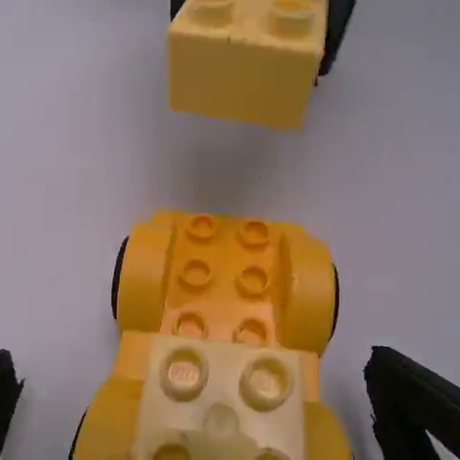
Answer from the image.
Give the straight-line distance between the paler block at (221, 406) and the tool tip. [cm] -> 2.1 cm
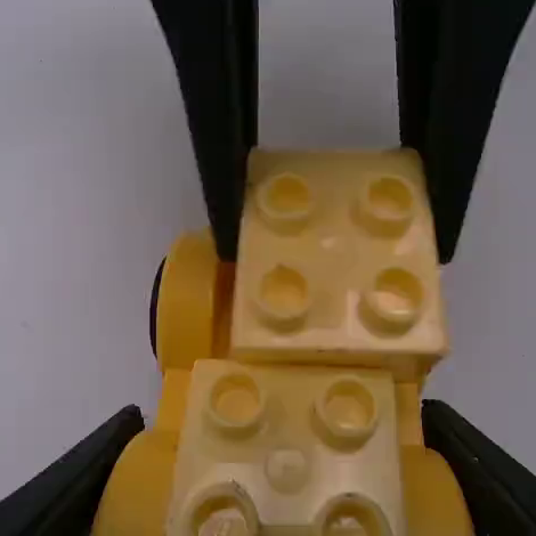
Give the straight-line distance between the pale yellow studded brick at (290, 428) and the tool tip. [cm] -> 3.0 cm
